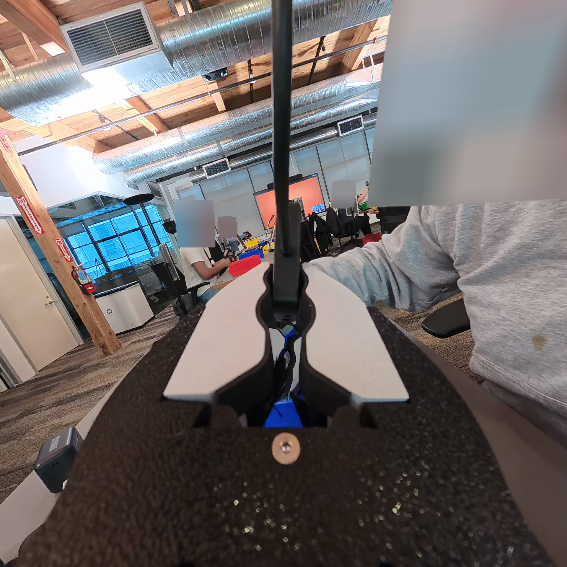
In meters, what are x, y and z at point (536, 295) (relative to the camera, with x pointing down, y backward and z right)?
(0.012, -0.231, 0.246)

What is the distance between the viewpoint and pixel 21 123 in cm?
268.8

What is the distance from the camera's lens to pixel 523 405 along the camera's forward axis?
10.80 inches

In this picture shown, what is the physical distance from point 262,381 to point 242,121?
16.602 feet

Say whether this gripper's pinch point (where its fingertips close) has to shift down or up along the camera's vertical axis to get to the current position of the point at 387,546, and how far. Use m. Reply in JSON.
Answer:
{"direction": "down", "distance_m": 0.051}

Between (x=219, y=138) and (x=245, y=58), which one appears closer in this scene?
(x=245, y=58)

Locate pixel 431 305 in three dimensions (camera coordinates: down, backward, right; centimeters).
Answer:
(4.1, -44.1, 27.5)

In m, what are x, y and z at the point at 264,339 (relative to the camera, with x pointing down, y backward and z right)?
(0.019, -0.080, -0.007)

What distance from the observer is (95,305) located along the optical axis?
3234 mm

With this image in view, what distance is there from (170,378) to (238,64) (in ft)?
15.811

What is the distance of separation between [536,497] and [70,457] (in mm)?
592

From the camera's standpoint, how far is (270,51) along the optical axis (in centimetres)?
234.4

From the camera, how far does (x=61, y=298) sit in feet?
14.026

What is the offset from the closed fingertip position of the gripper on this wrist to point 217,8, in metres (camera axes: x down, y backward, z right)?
(-2.280, -1.836, -0.553)

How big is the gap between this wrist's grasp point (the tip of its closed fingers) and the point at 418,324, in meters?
1.913

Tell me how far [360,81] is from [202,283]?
4.495m

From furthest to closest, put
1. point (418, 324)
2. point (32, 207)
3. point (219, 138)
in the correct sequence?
point (219, 138) > point (32, 207) > point (418, 324)

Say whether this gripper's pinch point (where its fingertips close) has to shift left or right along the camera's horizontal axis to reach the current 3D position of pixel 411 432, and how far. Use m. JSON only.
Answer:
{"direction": "right", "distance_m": 0.029}

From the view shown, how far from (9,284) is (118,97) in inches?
131.12

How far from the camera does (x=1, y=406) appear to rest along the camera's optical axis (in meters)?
2.731

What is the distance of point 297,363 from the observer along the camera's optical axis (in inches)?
13.90

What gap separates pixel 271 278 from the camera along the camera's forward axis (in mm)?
120

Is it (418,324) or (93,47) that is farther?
(93,47)

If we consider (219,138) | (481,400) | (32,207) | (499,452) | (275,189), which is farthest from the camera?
(219,138)

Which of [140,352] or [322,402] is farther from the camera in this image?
[140,352]

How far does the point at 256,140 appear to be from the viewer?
4.913m

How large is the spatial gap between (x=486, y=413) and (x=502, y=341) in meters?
0.099
